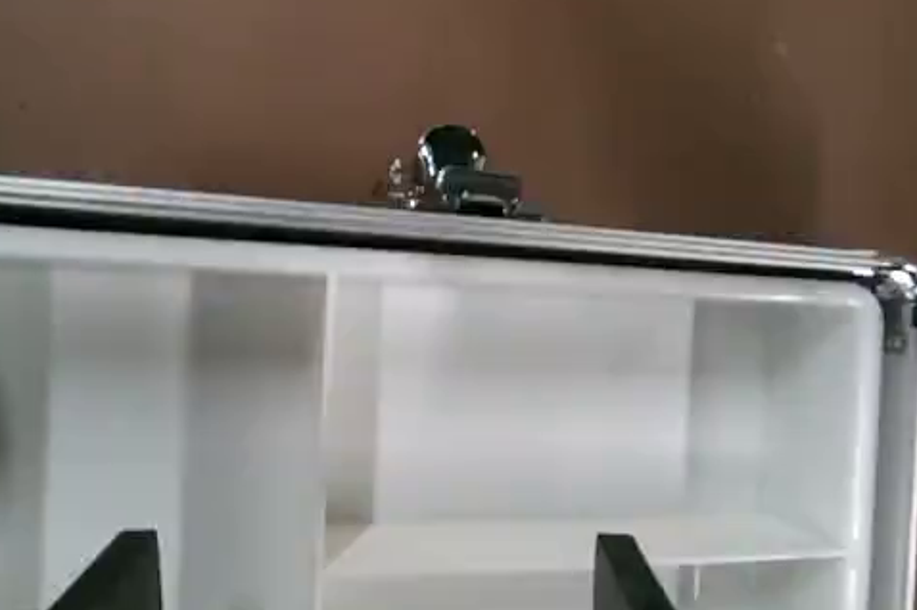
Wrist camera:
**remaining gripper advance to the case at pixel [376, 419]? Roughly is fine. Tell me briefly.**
About 4 cm along the axis.

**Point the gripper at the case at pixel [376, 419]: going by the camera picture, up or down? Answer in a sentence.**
Camera frame says up.

